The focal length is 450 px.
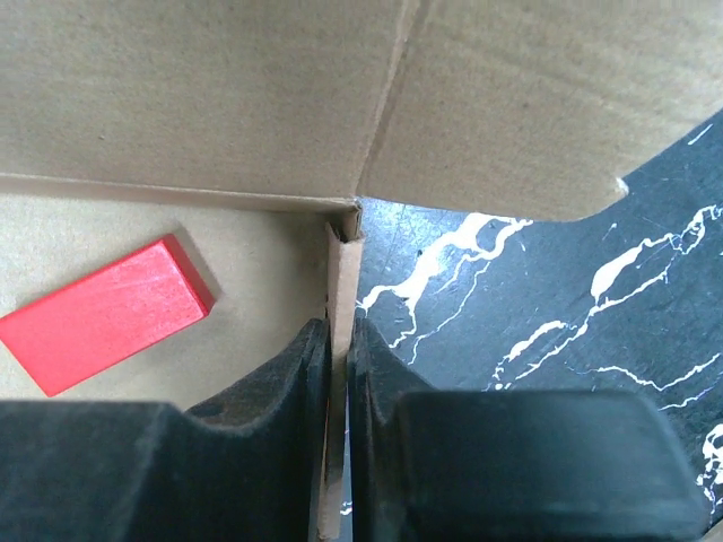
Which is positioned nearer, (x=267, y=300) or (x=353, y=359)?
(x=353, y=359)

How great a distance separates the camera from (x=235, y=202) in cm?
15.1

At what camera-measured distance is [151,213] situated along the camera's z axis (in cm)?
14.9

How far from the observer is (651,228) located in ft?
0.572

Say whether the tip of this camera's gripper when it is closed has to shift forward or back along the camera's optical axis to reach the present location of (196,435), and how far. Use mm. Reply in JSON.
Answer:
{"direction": "back", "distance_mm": 107}

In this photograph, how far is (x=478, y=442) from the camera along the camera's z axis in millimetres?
32

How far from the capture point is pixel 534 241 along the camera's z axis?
0.170 m

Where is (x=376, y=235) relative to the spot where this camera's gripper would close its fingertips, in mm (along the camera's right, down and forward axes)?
(13, -31, 13)

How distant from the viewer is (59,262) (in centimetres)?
14.7

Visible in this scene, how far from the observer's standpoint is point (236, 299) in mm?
160

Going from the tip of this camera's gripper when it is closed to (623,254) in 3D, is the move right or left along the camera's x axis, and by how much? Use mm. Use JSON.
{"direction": "right", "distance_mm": 112}

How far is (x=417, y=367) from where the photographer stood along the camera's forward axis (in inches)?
6.89

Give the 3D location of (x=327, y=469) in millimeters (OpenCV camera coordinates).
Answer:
(-11, 61, 138)

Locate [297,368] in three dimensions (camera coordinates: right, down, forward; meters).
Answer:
(-0.014, 0.020, 0.096)

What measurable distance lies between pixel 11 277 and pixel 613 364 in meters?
0.229

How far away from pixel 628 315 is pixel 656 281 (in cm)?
1.8

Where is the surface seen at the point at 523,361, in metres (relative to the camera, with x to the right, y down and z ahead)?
(0.065, 0.035, 0.180)

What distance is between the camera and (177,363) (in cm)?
16.3

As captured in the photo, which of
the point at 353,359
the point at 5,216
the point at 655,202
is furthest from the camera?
the point at 655,202

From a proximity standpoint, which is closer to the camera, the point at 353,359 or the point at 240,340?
the point at 353,359

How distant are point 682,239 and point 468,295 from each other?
9.1cm

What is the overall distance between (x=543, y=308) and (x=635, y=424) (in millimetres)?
152

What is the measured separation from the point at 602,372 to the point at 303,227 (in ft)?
0.451

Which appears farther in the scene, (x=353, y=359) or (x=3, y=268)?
(x=3, y=268)

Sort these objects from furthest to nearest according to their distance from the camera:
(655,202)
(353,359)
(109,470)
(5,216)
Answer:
1. (655,202)
2. (5,216)
3. (353,359)
4. (109,470)

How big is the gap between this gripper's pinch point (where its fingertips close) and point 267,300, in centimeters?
3.0
